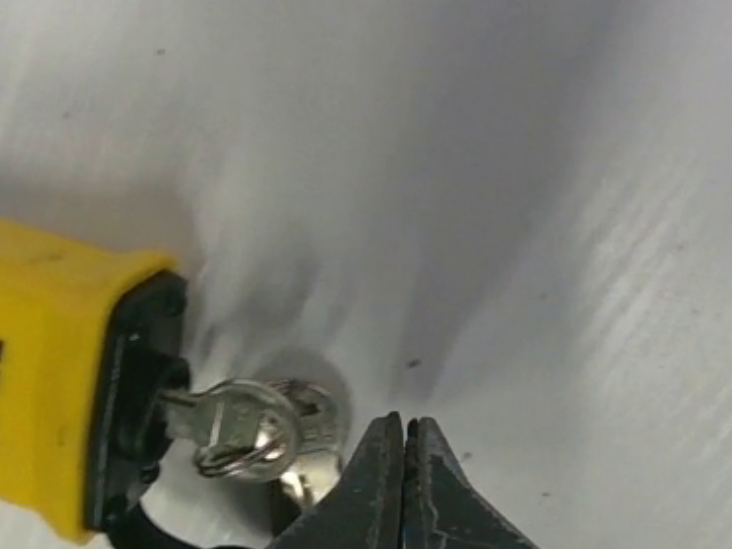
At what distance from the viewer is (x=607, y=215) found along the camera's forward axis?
0.479 feet

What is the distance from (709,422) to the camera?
15.1cm

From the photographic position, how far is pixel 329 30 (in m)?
0.14

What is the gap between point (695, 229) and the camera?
0.14 meters

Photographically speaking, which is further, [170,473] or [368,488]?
[170,473]

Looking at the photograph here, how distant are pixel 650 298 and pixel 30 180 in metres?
0.11

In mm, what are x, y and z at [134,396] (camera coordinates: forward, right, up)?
(137, -37, -20)

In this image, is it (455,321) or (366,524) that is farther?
(455,321)

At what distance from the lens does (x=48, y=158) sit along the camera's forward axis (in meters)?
0.16

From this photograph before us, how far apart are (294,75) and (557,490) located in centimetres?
8.9

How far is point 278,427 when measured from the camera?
146mm

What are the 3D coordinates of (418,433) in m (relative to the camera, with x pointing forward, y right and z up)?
(0.131, 0.008, -0.025)

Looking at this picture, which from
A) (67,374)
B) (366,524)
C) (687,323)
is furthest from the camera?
(687,323)

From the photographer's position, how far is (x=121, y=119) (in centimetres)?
15.3

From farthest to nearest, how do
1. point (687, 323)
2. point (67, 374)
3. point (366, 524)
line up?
point (687, 323) > point (67, 374) > point (366, 524)

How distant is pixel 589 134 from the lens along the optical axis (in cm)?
14.4

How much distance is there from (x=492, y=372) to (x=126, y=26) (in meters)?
0.09

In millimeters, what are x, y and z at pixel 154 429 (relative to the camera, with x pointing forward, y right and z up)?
(143, -35, -26)

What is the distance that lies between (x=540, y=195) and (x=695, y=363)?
42mm

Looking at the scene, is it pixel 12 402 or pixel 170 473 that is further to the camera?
pixel 170 473

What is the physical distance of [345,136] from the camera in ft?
0.49

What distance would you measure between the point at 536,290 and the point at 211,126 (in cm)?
6.3
